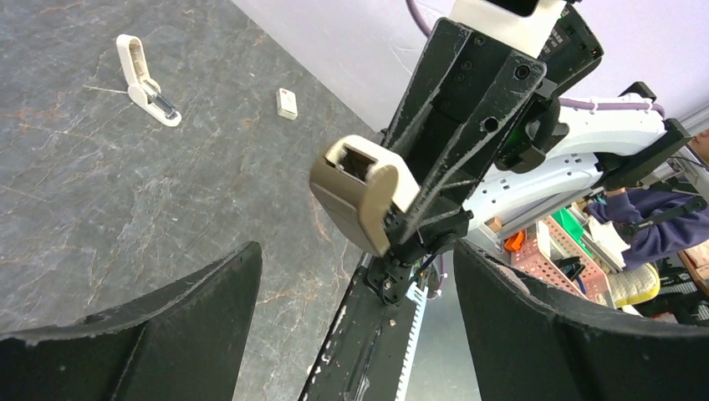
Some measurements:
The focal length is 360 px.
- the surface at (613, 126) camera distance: 386 millimetres
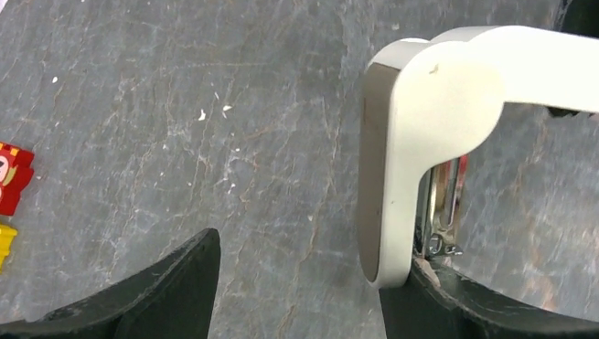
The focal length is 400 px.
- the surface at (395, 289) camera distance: 115 millimetres
